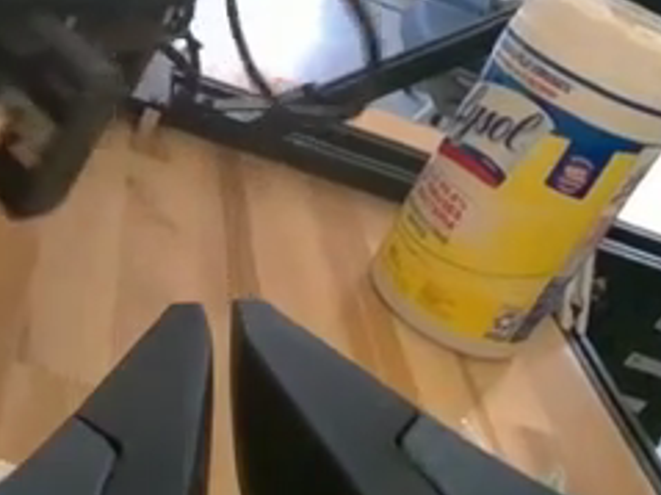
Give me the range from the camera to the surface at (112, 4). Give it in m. roughly 0.318 m
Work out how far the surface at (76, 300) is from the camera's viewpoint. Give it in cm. roughly 44.9 cm
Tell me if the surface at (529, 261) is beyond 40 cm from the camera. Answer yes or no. yes
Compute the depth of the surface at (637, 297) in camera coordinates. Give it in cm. roughly 80.1 cm
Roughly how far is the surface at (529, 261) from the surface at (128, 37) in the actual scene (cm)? roughly 29.3 cm
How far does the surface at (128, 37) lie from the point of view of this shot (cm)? roughly 34.2 cm
